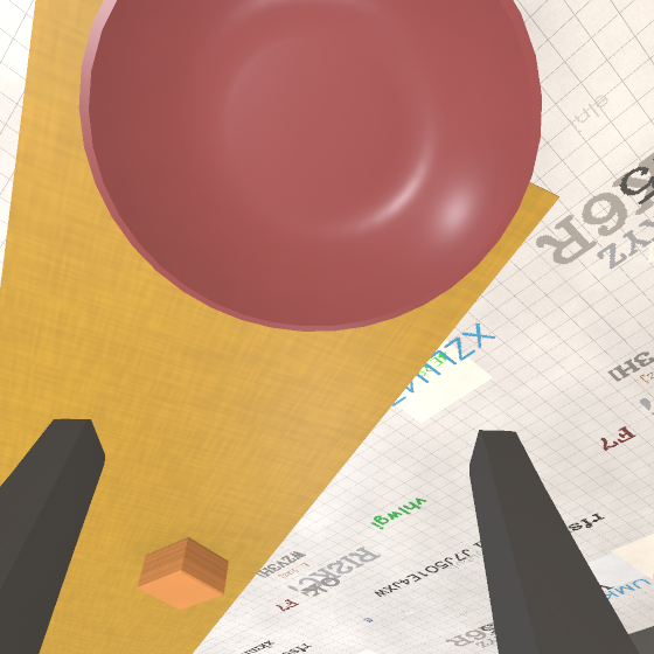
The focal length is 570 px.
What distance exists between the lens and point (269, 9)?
0.617 ft

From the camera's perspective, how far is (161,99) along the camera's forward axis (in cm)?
20.1

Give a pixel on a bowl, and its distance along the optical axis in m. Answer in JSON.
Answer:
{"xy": [311, 147], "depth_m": 0.219}

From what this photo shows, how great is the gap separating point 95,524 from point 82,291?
8.20 inches

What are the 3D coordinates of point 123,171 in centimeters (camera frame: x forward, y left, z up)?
(20.5, 7.3, 5.6)

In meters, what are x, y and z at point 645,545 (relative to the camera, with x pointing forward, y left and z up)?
(0.414, -0.230, -0.158)

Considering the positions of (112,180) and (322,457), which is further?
(322,457)

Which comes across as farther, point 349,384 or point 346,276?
point 349,384

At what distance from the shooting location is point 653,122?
0.217 m

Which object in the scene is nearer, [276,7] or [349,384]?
[276,7]

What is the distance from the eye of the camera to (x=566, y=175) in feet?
0.757

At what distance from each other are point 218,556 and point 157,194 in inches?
11.90

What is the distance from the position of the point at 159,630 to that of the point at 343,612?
0.551 ft

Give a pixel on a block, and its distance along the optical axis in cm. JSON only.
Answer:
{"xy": [183, 574], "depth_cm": 39.1}

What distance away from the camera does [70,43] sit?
20.0cm

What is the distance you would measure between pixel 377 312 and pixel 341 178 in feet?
0.184

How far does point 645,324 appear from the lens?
0.280 meters

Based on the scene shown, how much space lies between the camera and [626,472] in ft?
1.174

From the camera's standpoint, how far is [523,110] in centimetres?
18.5
